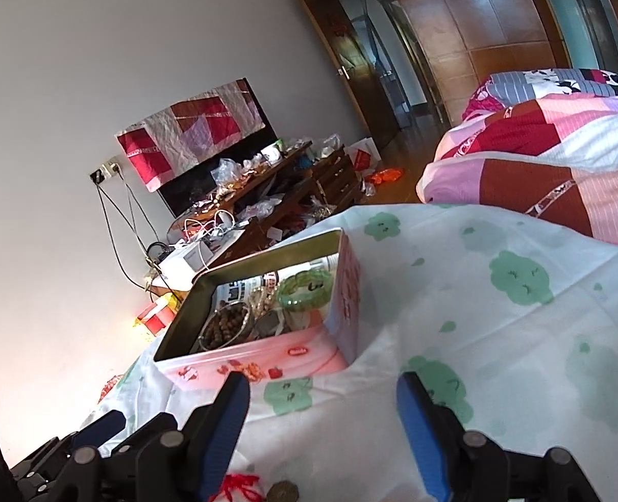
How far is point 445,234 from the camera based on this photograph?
0.30 m

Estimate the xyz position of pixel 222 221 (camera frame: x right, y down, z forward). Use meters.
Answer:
(-0.402, -0.144, 1.427)

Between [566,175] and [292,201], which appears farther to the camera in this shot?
[292,201]

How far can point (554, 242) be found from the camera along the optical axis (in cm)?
20.8

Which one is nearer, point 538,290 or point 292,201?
point 538,290

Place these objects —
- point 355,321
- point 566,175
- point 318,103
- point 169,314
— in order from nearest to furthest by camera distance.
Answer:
point 355,321 < point 566,175 < point 169,314 < point 318,103

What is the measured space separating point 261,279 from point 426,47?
9.719 feet

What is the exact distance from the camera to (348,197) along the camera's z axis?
206.4 cm

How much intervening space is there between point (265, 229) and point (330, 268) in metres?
1.19

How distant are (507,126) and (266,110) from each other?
1841mm

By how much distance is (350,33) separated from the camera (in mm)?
3037

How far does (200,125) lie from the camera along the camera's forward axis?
1.55 meters

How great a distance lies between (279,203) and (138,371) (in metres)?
1.35

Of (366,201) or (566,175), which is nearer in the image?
(566,175)

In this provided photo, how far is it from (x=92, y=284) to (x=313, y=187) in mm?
1318

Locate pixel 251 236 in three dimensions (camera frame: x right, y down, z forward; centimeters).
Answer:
(-26.1, -6.7, 141.9)

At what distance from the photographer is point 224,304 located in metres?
0.34

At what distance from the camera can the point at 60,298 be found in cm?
112.0

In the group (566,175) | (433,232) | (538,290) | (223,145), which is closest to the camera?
(538,290)

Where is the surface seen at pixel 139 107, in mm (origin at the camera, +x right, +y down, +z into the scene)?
(-939, -839, 1443)

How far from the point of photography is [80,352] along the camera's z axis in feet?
3.79

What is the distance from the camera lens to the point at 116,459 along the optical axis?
0.06 m

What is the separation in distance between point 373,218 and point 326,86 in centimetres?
276.1
